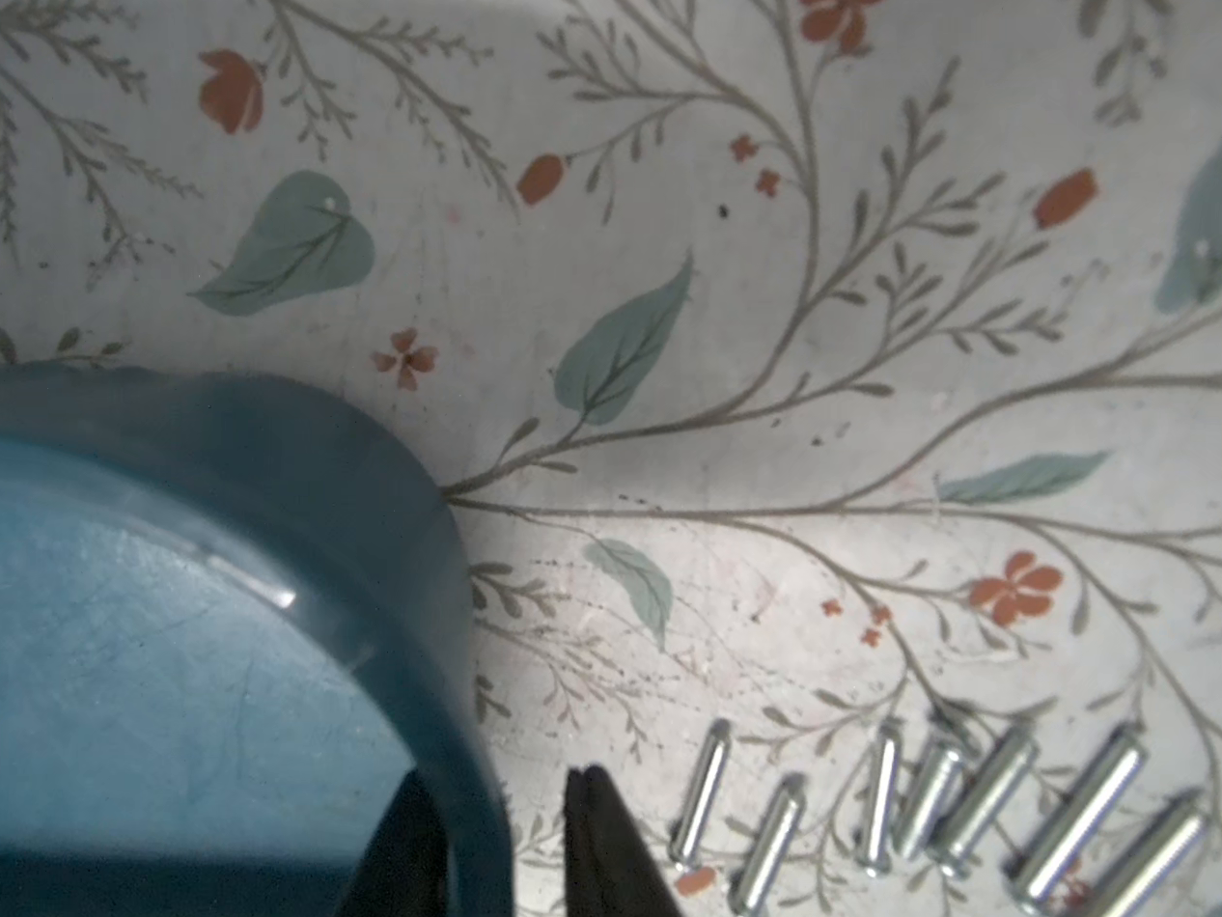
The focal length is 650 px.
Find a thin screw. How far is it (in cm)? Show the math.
Location: (1117, 762)
Opposite edges: (1020, 908), (1136, 725)
Size in the image = √((1136 - 1020)² + (908 - 725)²) = 217 px
Real size ≈ 4.8 cm
Distance = focal length × real size / size in the image = 650 × 4.8 / 217 = 14.4 cm
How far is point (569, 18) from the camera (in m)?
0.102
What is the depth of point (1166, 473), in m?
0.119
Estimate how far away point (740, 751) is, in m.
0.144
